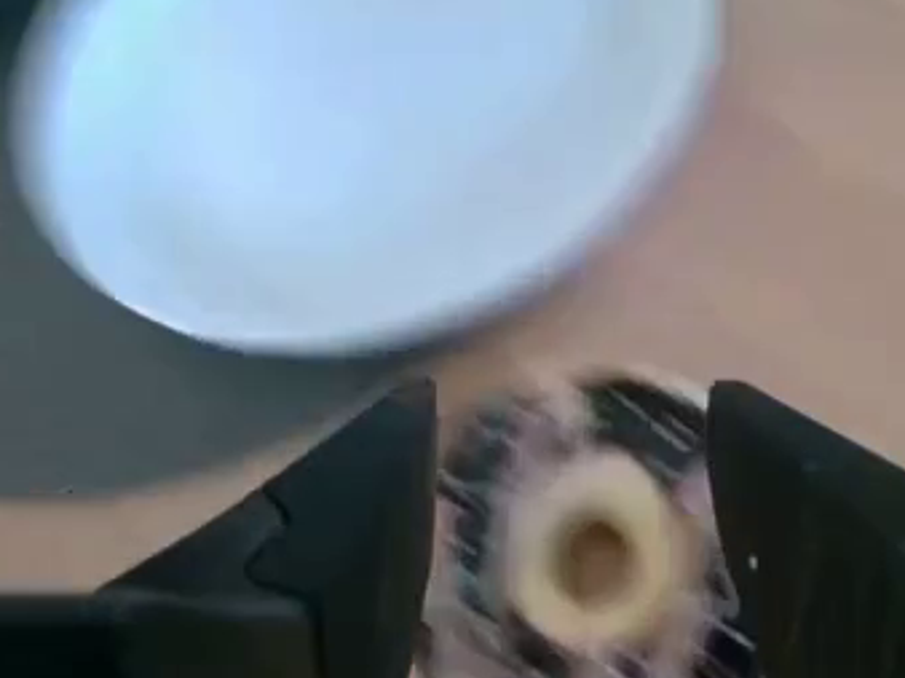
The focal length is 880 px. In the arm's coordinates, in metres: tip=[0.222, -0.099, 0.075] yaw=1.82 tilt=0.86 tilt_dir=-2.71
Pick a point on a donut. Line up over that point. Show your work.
Donut: pixel (579, 545)
Where the gripper would land: (633, 559)
Gap right in the picture ≈ -0.010 m
Gap up in the picture ≈ 0.004 m
Picture right, in the arm's axes = (cos(yaw), sin(yaw)) = (cos(1.82), sin(1.82)) = (-0.247, 0.969)
Picture up, in the arm's axes = (-sin(yaw), cos(yaw)) = (-0.969, -0.247)
Move = gap right × picture right + gap up × picture up = -0.010 × (-0.247, 0.969) + 0.004 × (-0.969, -0.247) = (-0.001, -0.011) m
Goal = tip + move = (0.222, -0.099) + (-0.001, -0.011) = (0.221, -0.110) m
Length of the move = √((-0.001)² + (-0.011)²) = 0.011 m
Lined up already (within 0.02 m)? 0.011 < 0.02, so yes
